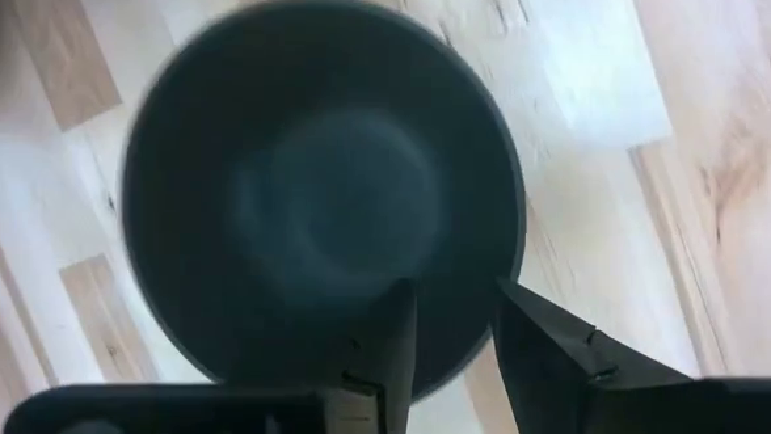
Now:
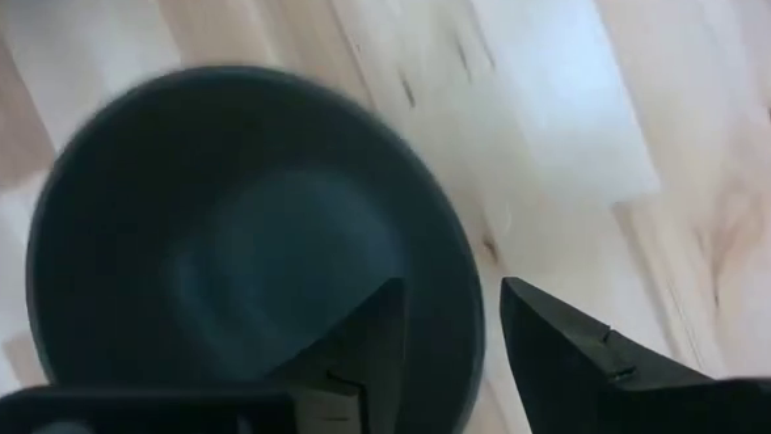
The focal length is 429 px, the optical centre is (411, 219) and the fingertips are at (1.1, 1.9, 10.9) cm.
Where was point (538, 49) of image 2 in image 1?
[568, 8]
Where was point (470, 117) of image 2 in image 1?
[503, 68]
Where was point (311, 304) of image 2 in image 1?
[352, 237]
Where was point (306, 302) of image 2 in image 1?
[347, 235]
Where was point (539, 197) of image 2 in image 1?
[564, 143]
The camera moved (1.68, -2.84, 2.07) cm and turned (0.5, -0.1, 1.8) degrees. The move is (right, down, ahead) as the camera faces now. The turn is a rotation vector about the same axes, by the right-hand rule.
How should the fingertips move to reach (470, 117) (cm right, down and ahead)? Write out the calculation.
Same point in image 1: (503, 68)
Lens distortion: small
With the camera's turn undone = (503, 68) rotated by (-0.5, 0.1, -1.8) degrees = (499, 69)
Parallax in y = 69 - 117 = -48 px
Pixels from centre = 69 - 219 = -150 px
Depth = (focal length * move down - pixels from centre * move ahead) / parallax = (429 * (-2.84) - (-150) * 2.07) / (-48) = (-1218.36 - (-310.5)) / (-48) = -907.86 / (-48) = 18.9 cm
Right of the camera = (x - centre x) * depth / focal length = (470 - 411) * 18.9 / 429 = 2.6 cm
Down from the camera = (y - centre y) * depth / focal length = (117 - 219) * 18.9 / 429 = -4.5 cm
Offset = (right, down, depth) - fingertips = (2.6, -4.5, 18.9) - (1.1, 1.9, 10.9) = (1.5, -6.4, 8.0) cm
Is that point where the fingertips would close? no
